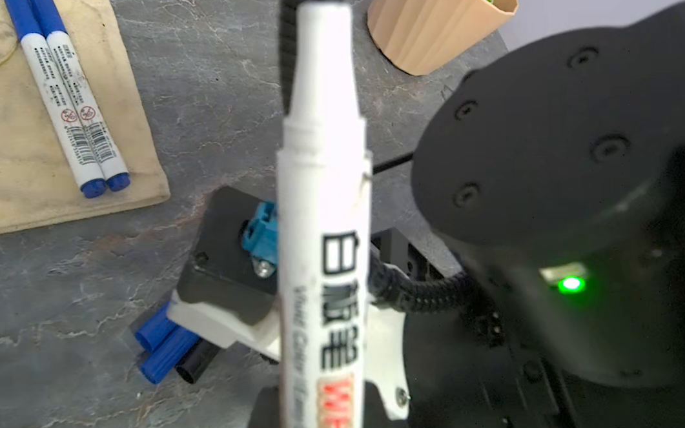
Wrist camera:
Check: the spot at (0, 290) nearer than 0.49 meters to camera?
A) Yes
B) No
A)
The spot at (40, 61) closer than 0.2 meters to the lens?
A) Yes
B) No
B)
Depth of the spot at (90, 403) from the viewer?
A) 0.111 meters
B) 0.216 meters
B)
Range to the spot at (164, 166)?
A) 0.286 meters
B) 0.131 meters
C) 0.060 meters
A)
